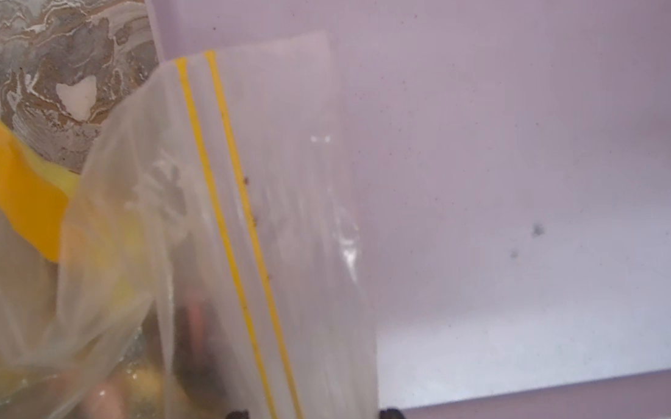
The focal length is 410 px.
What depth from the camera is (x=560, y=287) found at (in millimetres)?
144

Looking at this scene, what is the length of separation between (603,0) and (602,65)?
0.065 feet

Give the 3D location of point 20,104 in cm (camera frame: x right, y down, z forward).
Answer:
(-14.6, -4.5, 18.0)

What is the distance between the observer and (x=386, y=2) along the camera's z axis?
0.485ft

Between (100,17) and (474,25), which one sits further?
(100,17)

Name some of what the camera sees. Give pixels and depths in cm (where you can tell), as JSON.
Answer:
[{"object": "clear ziploc bag", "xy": [113, 281]}, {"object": "lilac tray", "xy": [558, 91], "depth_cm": 14.0}]

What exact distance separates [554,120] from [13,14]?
231mm

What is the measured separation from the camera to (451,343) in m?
0.151

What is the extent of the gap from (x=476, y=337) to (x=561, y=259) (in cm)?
3.8

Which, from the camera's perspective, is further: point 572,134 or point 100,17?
point 100,17

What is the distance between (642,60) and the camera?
0.446ft

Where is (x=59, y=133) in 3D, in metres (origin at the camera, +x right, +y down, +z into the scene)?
(-0.125, -0.032, 0.178)

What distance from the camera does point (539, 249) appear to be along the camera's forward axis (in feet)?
0.473

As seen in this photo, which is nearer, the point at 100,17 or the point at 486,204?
the point at 486,204

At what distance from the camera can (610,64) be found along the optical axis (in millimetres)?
137

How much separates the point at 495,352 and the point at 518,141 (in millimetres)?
69

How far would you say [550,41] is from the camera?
140mm

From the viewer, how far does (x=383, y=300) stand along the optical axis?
154 mm
